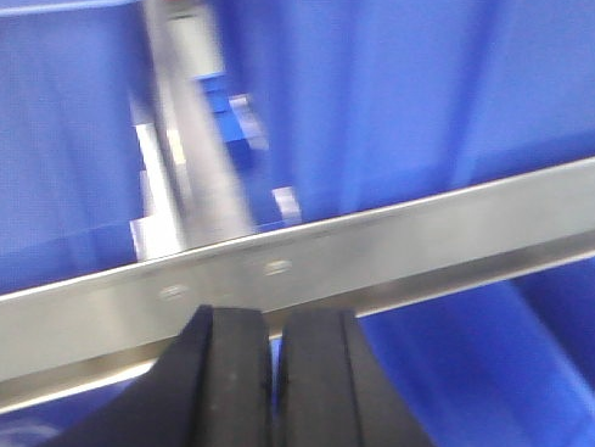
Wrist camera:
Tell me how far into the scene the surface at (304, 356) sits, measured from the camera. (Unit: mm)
99
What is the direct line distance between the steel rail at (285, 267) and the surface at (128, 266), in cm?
8.6
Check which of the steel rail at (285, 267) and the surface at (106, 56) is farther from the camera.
steel rail at (285, 267)
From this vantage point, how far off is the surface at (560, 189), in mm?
364
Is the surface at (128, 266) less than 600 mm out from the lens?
yes
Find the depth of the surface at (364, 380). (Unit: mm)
94
